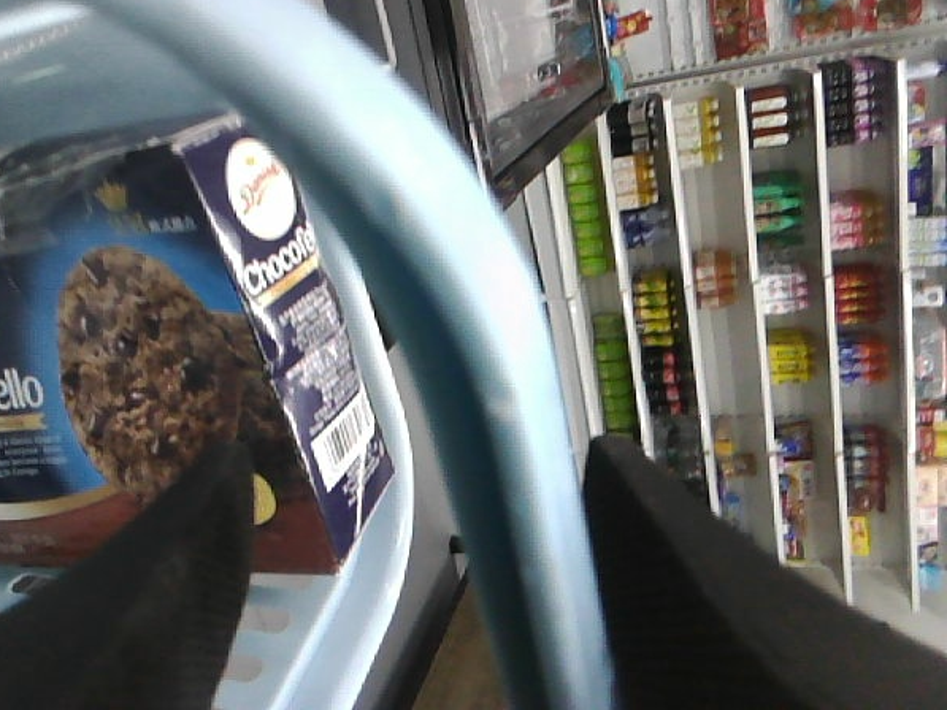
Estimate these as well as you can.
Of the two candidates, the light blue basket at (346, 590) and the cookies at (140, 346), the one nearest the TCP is the cookies.
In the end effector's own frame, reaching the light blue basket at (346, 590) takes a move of 2.1 cm to the left, 10.0 cm down and 8.9 cm forward.
